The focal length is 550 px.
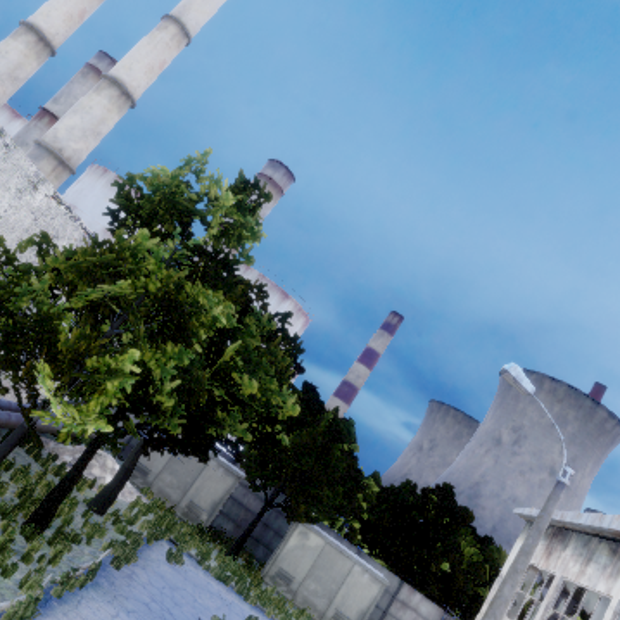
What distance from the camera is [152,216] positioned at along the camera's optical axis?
38.6 feet

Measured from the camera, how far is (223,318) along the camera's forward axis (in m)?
11.9

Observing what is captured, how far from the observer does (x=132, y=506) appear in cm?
2407

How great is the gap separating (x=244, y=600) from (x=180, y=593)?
5.02m

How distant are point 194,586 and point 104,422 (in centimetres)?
1188

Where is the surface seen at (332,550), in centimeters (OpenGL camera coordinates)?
(112, -1209, -2814)

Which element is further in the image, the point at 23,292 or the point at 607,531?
the point at 607,531

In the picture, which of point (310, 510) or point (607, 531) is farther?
point (310, 510)

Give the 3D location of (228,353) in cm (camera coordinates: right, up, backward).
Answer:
(-216, -113, -1470)

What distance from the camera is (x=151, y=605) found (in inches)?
628

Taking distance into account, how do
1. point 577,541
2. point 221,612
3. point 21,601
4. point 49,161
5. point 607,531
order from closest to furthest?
point 21,601
point 221,612
point 607,531
point 577,541
point 49,161

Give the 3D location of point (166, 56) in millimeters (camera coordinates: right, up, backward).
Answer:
(-9737, 17243, -37248)

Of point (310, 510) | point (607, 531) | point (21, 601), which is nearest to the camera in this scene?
point (21, 601)

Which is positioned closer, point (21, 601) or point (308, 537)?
point (21, 601)

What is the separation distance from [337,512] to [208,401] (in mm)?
16721

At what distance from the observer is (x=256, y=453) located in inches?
1147

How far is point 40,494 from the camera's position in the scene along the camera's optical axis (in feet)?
56.2

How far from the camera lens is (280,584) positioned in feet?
90.7

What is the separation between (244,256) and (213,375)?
4.08 metres

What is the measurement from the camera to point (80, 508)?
64.4 feet

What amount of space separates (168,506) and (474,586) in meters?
18.6

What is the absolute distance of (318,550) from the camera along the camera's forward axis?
28.1m

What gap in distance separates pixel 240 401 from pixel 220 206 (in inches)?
231
